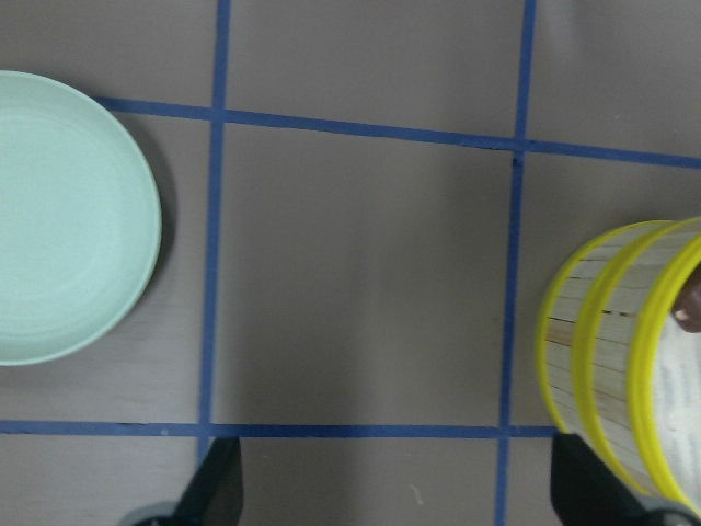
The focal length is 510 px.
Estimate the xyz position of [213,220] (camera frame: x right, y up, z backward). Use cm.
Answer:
(-11.0, 3.2, -39.0)

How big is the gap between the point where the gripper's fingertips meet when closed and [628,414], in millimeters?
228

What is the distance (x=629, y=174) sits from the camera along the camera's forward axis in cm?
43.8

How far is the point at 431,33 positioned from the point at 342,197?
0.154m

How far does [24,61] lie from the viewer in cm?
37.0

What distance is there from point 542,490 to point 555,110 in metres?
0.322

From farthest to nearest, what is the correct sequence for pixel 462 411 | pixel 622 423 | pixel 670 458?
pixel 462 411 > pixel 670 458 > pixel 622 423

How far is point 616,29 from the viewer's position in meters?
0.436

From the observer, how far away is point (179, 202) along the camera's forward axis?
38.7cm

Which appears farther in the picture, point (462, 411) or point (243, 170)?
point (462, 411)

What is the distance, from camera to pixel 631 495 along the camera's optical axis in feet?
0.371

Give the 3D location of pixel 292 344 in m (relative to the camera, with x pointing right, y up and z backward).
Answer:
(-0.049, -0.065, -0.400)

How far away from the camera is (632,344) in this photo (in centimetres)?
31.5

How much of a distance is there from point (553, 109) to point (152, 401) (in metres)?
0.401

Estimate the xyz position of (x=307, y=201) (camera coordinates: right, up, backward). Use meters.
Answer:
(-0.038, 0.048, -0.401)

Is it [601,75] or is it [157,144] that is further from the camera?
[601,75]

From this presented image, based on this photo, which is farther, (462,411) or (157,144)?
(462,411)

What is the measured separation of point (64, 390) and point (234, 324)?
0.133 m

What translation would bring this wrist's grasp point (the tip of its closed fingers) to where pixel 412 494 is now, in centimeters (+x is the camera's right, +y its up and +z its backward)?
(3.5, -13.1, -25.3)

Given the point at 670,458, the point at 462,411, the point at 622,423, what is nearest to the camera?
the point at 622,423

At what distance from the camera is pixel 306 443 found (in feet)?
1.317

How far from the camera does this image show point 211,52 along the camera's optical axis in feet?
1.276

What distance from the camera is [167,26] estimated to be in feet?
1.260

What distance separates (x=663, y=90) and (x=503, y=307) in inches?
9.44

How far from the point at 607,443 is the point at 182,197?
1.156 feet

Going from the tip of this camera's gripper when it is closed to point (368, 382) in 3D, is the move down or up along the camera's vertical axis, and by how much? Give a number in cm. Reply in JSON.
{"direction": "down", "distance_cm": 3.9}

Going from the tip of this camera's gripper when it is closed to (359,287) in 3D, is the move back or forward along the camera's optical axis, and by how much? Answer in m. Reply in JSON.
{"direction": "forward", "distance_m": 0.247}
